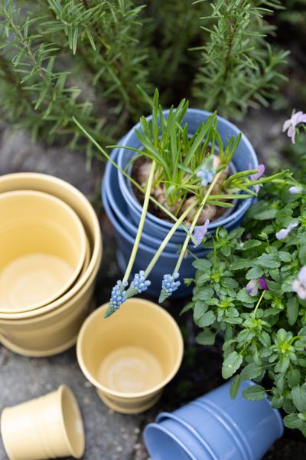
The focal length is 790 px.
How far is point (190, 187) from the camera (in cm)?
73.4
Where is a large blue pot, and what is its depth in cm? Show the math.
Position in the image: (193, 123)
Endpoints: (123, 193), (253, 150)
Size in the image = sqrt((253 - 123)**2 + (193 - 150)**2) = 137 px
Real size ~ 13.6 cm
Distance from the camera = focal length * real size / size in the image = 790 * 13.6 / 137 = 78.4 cm
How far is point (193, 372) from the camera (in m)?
0.891
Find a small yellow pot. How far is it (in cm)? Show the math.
Position in the image: (130, 353)
Endpoints: (116, 410), (144, 300)
Size in the image = sqrt((144 - 116)**2 + (410 - 300)**2) = 114 px
Real size ~ 12.4 cm
Distance from the camera = focal length * real size / size in the image = 790 * 12.4 / 114 = 85.9 cm
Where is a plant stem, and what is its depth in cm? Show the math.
Position in the image: (141, 224)
Endpoints: (124, 282), (154, 162)
Size in the image = sqrt((154 - 124)**2 + (282 - 162)**2) = 124 px
Real size ~ 11.3 cm
Distance from the camera = focal length * real size / size in the image = 790 * 11.3 / 124 = 72.0 cm
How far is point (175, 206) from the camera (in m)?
0.780
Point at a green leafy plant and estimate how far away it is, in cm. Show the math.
Position in the image: (180, 183)
Endpoints: (109, 315), (213, 114)
Size in the image = sqrt((213 - 109)**2 + (315 - 114)**2) = 226 px
Real size ~ 21.2 cm
Distance from the camera = focal length * real size / size in the image = 790 * 21.2 / 226 = 74.1 cm
